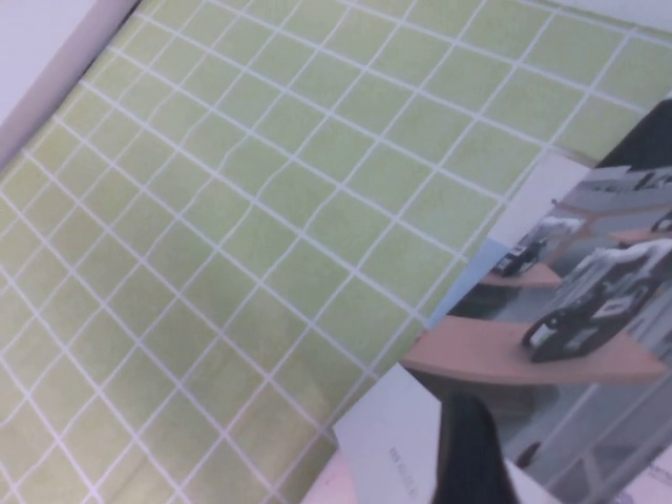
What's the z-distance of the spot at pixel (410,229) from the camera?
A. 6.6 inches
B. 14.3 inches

B

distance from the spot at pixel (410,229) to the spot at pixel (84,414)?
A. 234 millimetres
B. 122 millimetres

A

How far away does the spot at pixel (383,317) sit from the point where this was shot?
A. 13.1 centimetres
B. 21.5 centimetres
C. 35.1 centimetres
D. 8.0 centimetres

C

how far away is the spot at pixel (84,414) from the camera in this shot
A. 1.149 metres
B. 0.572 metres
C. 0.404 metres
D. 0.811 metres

C

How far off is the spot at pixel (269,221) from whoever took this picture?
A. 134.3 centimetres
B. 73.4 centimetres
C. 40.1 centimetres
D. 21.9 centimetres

C

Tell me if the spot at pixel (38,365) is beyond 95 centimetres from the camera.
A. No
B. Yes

A

